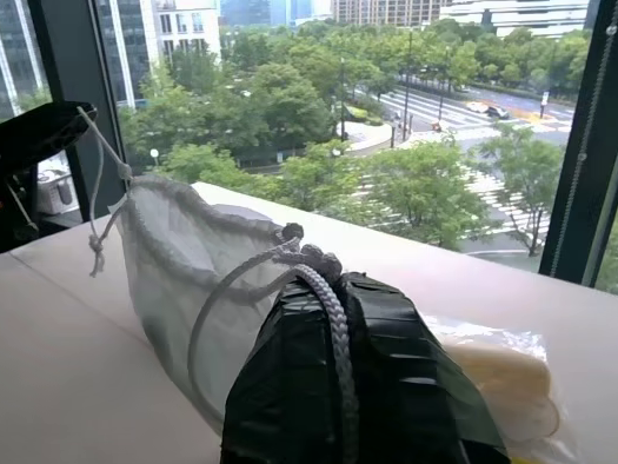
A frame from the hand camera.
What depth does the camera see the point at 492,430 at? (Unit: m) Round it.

about 0.06 metres

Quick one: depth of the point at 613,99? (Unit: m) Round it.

about 0.66 metres

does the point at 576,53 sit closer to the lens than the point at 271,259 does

no

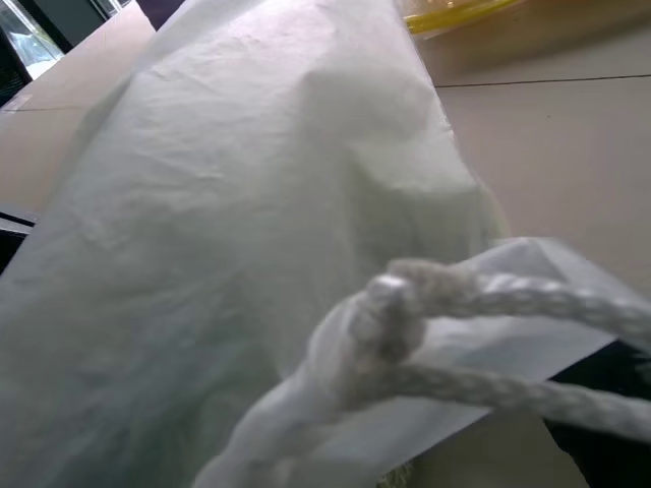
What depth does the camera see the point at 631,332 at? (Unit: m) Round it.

about 0.09 metres

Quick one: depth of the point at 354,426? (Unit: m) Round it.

about 0.13 metres

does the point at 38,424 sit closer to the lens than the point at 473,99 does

yes

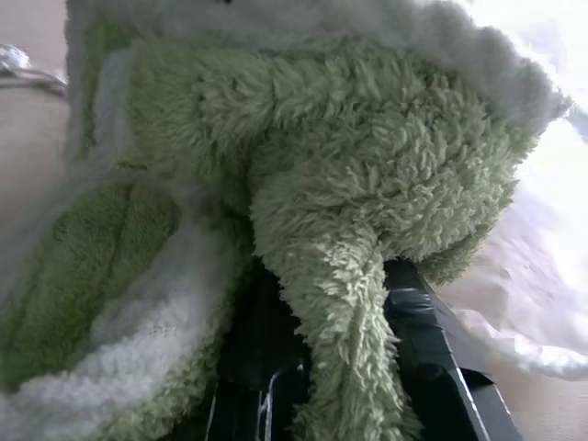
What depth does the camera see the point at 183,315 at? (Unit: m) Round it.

about 0.06 metres

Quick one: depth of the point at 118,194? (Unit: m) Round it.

about 0.08 metres

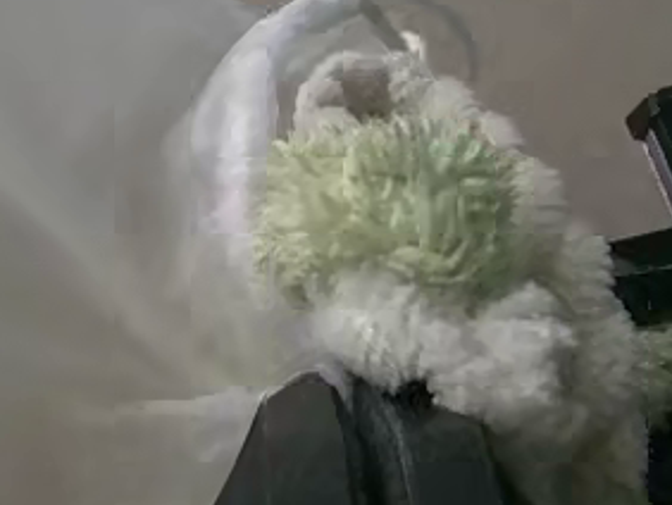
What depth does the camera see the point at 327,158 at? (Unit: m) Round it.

about 0.10 metres

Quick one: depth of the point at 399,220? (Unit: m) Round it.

about 0.09 metres

